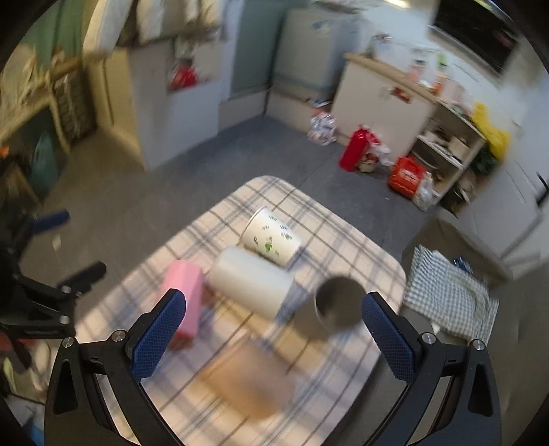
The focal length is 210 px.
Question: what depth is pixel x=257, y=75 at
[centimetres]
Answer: 139.4 cm

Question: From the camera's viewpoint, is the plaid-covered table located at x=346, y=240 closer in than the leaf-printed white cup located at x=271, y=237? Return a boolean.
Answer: false

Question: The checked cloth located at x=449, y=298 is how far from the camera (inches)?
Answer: 21.4 in

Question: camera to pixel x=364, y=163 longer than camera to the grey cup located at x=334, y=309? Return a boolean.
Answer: true

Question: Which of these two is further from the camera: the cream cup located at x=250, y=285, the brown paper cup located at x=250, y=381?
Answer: the cream cup

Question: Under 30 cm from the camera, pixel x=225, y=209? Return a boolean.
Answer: false

